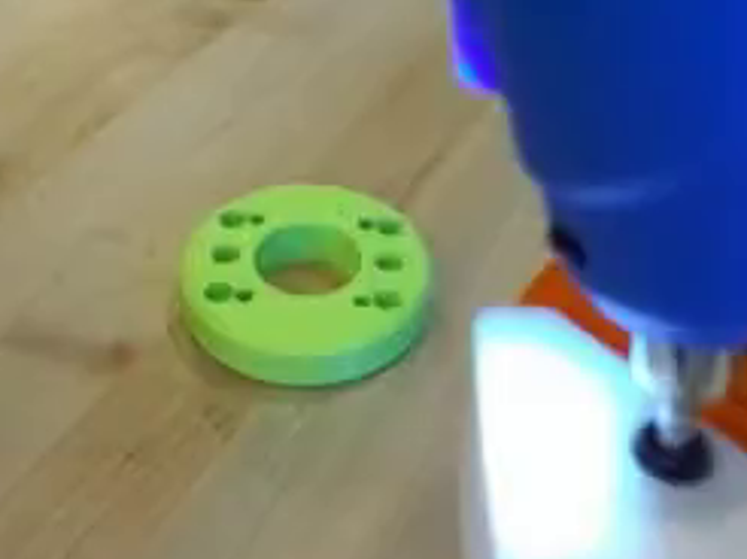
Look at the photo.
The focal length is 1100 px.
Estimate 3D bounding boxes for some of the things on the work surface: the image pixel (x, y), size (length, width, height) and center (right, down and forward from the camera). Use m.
1. green plastic ring: [283, 284]; [0.086, 0.079, 0.021]; [-0.023, 0.005, 0.395] m

